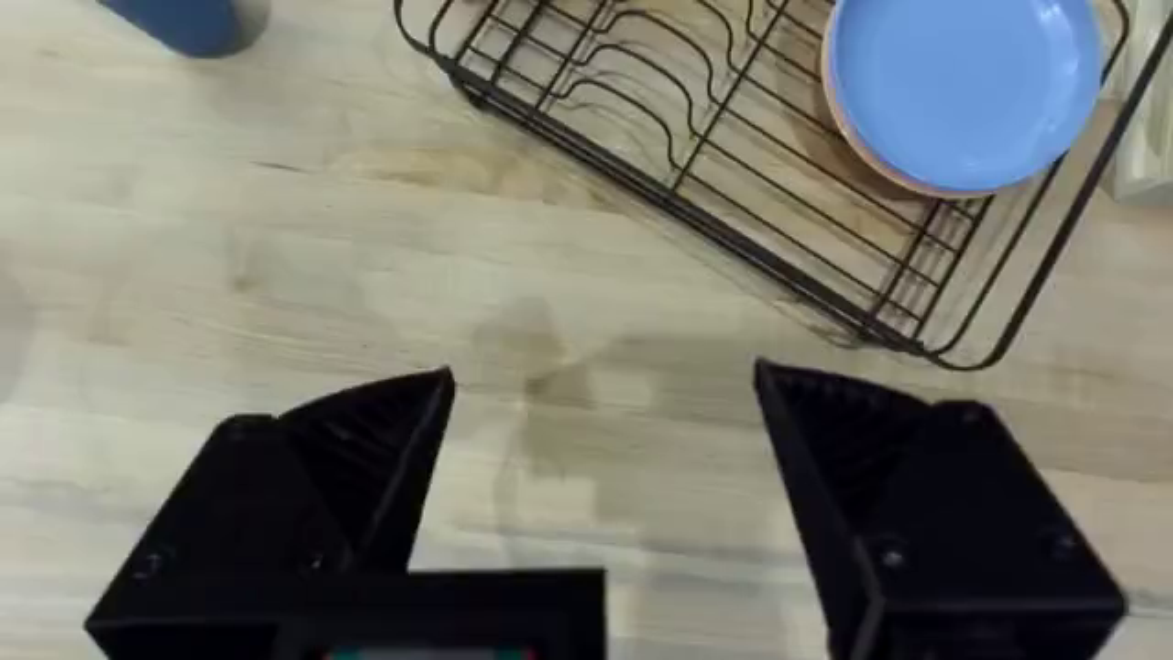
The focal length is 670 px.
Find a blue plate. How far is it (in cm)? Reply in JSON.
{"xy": [963, 74], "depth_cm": 45.4}
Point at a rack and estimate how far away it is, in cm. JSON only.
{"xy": [666, 88], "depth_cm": 48.1}
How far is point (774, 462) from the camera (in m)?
0.46
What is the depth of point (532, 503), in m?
0.45
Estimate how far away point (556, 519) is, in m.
0.45
